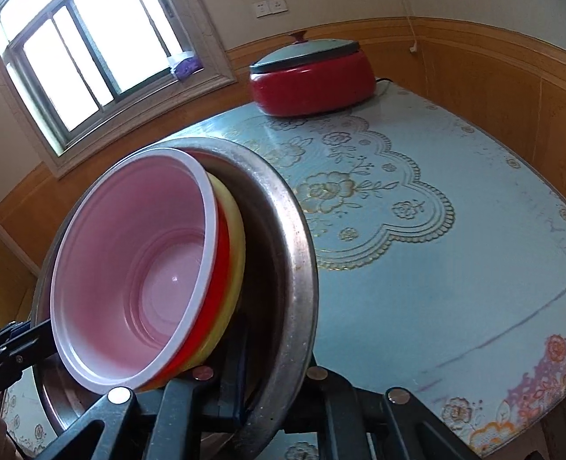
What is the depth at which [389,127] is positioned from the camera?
1.521 ft

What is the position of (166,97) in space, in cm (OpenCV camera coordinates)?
(-64.0, -76.8, 129.7)

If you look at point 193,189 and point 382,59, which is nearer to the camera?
point 193,189

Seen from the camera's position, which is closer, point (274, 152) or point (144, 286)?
point (144, 286)

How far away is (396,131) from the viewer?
17.62 inches

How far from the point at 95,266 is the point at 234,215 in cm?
10.4

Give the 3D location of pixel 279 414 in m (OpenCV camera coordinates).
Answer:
(0.000, 0.051, 0.063)

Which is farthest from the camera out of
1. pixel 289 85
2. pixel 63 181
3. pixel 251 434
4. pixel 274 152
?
pixel 63 181

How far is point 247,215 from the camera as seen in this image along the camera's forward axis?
4.50 inches

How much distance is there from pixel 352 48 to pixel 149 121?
126.0 centimetres

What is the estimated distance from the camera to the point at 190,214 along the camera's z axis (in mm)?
132

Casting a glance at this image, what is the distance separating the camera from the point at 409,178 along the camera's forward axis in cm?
34.1

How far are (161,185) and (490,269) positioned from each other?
29.1 centimetres

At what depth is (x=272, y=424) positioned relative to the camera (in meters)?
0.06

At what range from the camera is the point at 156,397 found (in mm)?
62

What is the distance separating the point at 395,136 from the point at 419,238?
0.25 m

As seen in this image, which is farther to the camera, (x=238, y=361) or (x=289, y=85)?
(x=289, y=85)

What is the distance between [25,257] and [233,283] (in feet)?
9.75

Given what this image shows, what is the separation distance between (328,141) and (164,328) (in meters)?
0.44

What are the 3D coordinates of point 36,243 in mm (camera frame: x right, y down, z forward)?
(-2221, 75, 1682)

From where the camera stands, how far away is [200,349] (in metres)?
0.08

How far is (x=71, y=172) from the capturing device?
1.41m

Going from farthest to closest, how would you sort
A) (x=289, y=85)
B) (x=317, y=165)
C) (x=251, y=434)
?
(x=289, y=85) > (x=317, y=165) > (x=251, y=434)
